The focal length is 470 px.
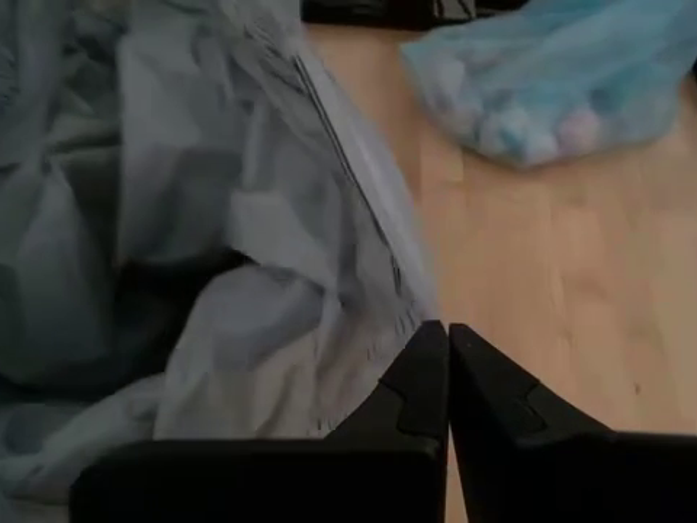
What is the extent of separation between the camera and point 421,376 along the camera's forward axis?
0.076m

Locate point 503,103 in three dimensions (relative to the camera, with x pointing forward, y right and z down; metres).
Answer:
(0.462, 0.156, -0.158)

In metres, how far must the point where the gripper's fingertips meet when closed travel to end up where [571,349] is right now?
0.366

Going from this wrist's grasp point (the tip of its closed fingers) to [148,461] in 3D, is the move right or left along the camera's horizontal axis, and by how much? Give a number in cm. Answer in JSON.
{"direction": "left", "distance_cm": 3.8}

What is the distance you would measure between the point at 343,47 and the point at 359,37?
0.027 meters

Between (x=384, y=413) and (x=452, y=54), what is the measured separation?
493 millimetres

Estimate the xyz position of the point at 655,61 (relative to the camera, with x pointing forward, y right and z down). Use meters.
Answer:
(0.435, 0.303, -0.198)

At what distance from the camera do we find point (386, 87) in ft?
1.812

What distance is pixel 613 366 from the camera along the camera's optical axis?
1.348 feet

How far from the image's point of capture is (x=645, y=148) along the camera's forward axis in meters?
0.535

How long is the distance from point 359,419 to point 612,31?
0.506 metres

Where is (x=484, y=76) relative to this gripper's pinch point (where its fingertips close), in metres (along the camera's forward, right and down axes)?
(0.363, 0.116, -0.208)

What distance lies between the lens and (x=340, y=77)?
1.825ft

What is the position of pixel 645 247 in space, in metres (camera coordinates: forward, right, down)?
(0.471, 0.316, -0.015)

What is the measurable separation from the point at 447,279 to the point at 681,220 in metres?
0.287

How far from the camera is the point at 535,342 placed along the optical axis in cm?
42.1

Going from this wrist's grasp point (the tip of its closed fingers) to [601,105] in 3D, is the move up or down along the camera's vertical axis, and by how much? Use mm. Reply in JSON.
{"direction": "up", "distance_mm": 179}

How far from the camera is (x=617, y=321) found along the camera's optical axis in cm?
43.1

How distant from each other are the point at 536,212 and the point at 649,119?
15.6 centimetres

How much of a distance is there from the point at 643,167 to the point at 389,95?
1.022 feet

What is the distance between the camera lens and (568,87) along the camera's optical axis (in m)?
0.450

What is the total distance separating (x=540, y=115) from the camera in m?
0.461

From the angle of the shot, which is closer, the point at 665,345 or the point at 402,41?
the point at 665,345
